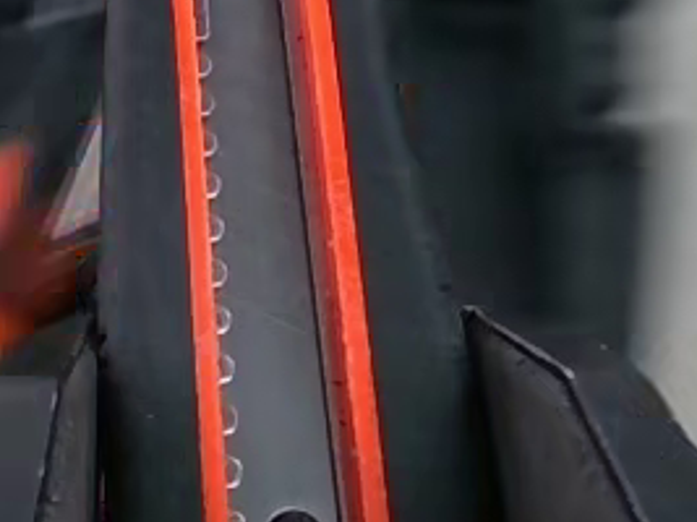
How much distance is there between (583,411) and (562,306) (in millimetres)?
119

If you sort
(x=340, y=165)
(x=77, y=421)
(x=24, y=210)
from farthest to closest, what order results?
1. (x=24, y=210)
2. (x=340, y=165)
3. (x=77, y=421)

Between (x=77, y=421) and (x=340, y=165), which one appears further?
(x=340, y=165)

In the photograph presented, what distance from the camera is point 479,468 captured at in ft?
0.27

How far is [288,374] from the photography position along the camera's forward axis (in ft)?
0.29

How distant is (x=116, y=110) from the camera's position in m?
0.10

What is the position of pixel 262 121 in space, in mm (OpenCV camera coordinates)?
(-9, -14, 103)

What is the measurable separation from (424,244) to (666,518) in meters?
0.04

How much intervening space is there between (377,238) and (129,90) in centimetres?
2.9

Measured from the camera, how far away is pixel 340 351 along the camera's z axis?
0.284 ft

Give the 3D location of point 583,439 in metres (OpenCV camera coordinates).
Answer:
(0.015, 0.012, 0.069)

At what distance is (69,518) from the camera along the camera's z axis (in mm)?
66

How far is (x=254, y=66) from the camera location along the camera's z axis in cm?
10.6

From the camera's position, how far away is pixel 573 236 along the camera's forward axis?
0.634ft

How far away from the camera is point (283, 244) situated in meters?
0.10

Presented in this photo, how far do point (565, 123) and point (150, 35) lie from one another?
124mm

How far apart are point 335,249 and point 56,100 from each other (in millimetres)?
121

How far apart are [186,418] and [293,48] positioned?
44 mm

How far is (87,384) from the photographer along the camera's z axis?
80 millimetres

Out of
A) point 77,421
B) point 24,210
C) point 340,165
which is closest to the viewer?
point 77,421

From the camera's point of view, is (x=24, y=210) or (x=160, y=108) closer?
(x=160, y=108)

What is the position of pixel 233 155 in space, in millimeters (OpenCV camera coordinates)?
(-11, -10, 100)
